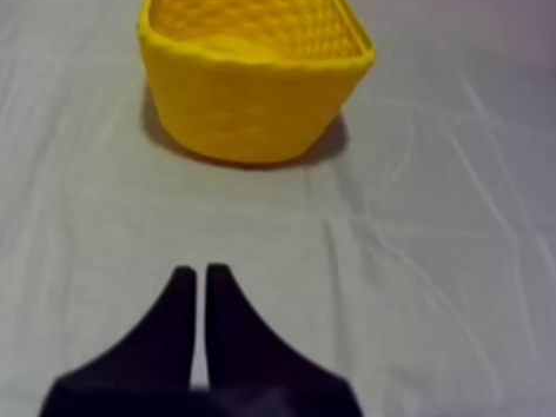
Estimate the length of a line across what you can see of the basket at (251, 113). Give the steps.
Actual span ≈ 15.9 cm
Opposite edges: (146, 68), (368, 68)
Span in the image = 368 - 146 = 222 px
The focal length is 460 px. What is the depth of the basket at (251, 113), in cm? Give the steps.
Distance = focal length · actual span / span in the image = 460 · 15.9 / 222 = 32.9 cm
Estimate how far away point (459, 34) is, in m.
0.620
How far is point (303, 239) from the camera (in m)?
0.330
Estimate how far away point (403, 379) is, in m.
0.265
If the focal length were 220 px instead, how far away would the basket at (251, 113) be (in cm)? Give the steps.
Distance = focal length · actual span / span in the image = 220 · 15.9 / 222 = 15.8 cm
